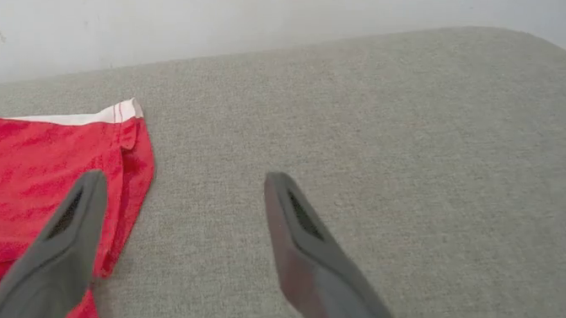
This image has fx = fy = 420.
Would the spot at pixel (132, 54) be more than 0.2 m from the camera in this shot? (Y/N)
Y
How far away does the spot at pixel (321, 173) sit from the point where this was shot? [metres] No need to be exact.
Roughly 0.26 m from the viewpoint.
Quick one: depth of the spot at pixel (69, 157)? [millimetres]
That's 255 mm.
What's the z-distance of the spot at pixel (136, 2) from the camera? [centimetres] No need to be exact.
About 44 cm from the camera.
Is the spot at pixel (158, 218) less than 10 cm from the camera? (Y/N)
N
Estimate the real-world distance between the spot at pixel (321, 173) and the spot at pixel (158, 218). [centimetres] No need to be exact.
I get 10 cm.
